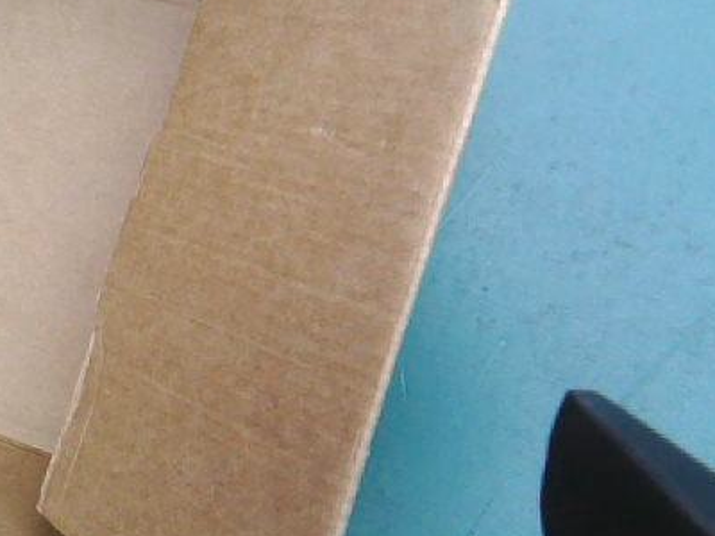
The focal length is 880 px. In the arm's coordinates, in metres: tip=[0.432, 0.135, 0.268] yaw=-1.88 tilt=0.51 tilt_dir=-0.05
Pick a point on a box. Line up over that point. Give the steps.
Box: at (74, 124)
Where the gripper would land: (295, 409)
Error right in the image ≈ -0.092 m
Error up in the image ≈ 0.089 m
Image right, in the arm's axes = (cos(yaw), sin(yaw)) = (cos(-1.88), sin(-1.88)) = (-0.304, -0.953)
Image up, in the arm's axes = (-sin(yaw), cos(yaw)) = (0.953, -0.304)
Move = error right · image right + error up · image up = -0.092 · (-0.304, -0.953) + 0.089 · (0.953, -0.304) = (0.113, 0.061) m
Goal = tip + move = (0.432, 0.135) + (0.113, 0.061) = (0.545, 0.196) m
Length of the move = √(0.113² + 0.061²) = 0.128 m
Lined up before the move (within 0.02 m)? 0.128 ≥ 0.02, so no
